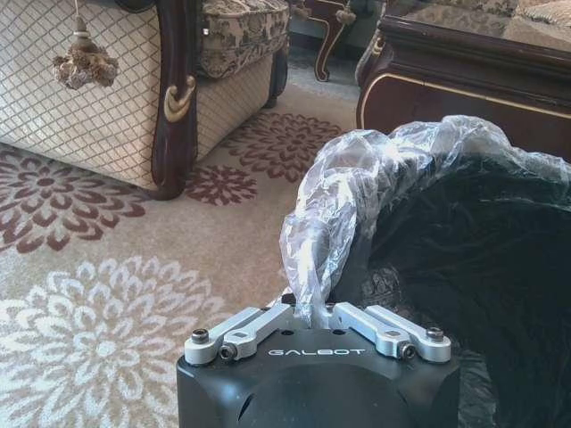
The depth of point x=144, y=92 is 76.0 centimeters.
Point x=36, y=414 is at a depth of 50.8 centimeters.
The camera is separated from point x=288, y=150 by 129.6 centimeters.
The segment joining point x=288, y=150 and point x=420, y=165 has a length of 110.3 centimeters.
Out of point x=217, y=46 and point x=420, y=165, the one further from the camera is point x=217, y=46.
